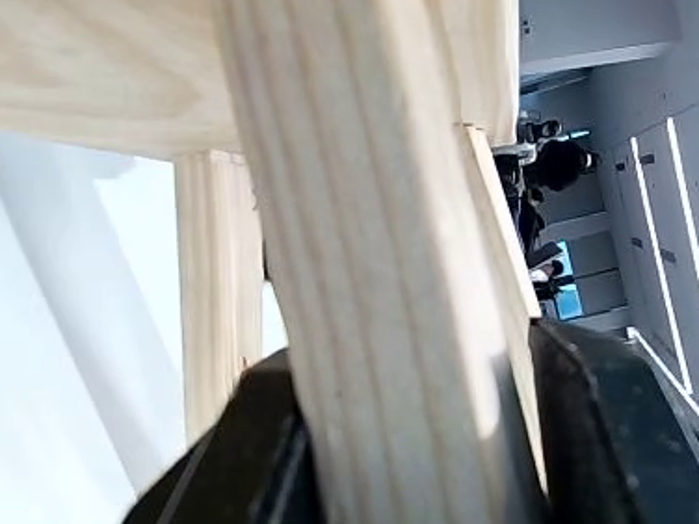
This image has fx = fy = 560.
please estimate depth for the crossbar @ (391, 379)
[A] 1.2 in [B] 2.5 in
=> [B] 2.5 in
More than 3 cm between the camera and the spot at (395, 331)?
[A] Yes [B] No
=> [A] Yes
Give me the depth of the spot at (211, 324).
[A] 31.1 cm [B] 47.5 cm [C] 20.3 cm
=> [C] 20.3 cm
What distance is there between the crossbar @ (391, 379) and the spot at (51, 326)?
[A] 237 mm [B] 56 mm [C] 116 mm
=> [A] 237 mm
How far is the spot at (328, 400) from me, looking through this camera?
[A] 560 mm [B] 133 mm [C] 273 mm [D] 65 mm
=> [D] 65 mm
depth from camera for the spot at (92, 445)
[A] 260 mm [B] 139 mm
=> [A] 260 mm
